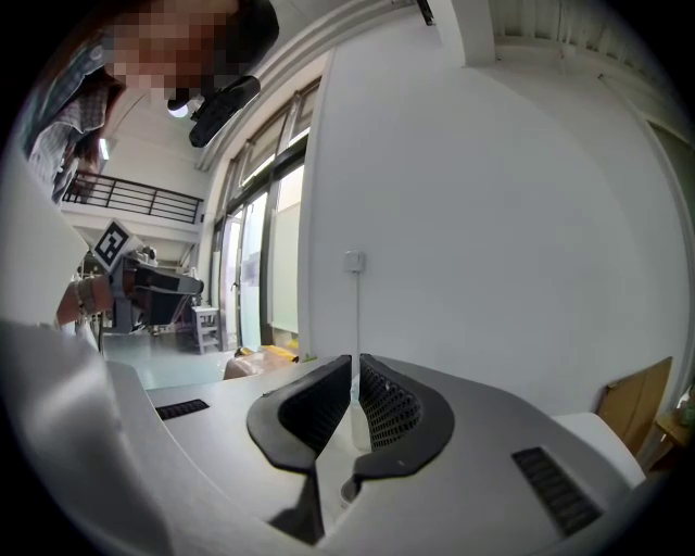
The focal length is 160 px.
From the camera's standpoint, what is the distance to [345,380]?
95 mm

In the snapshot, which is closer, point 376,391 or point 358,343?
point 376,391

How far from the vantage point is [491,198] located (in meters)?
0.43

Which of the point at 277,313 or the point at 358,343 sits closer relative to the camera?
the point at 358,343

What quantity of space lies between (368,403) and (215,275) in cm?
384.2

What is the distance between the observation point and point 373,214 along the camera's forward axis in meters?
0.68

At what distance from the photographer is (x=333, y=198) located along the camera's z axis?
799mm

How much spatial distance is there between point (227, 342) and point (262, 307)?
1.68 meters

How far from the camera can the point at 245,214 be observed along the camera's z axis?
2.09 m

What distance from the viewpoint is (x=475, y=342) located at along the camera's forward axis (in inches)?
17.51

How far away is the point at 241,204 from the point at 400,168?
2.61m

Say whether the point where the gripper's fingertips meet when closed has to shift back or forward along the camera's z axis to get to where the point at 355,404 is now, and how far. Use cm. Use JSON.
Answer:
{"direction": "forward", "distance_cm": 17.7}

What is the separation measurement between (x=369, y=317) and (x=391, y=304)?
109mm

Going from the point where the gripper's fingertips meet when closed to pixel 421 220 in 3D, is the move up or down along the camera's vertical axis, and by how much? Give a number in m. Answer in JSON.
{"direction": "up", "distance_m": 0.257}

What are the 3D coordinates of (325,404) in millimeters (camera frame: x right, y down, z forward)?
(-15, 72, 77)

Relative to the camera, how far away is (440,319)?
51.4 cm

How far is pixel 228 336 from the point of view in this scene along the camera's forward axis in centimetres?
237.7

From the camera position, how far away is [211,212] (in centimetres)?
292.3

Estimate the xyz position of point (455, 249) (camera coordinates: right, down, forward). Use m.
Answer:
(0.350, -0.090, 0.502)

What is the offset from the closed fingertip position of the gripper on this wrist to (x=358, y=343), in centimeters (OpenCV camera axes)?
(3.4, 24.0, 56.8)

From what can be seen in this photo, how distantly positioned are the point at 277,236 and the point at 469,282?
1.70m

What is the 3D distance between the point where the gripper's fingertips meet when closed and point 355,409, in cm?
28.3

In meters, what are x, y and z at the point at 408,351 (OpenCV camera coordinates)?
(0.209, 0.282, 0.562)

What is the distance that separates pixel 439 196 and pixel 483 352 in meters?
0.57

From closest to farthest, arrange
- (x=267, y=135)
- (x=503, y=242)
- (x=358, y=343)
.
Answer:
(x=503, y=242)
(x=358, y=343)
(x=267, y=135)

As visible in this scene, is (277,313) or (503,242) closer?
(503,242)

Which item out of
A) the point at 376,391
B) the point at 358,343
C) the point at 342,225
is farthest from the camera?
the point at 342,225
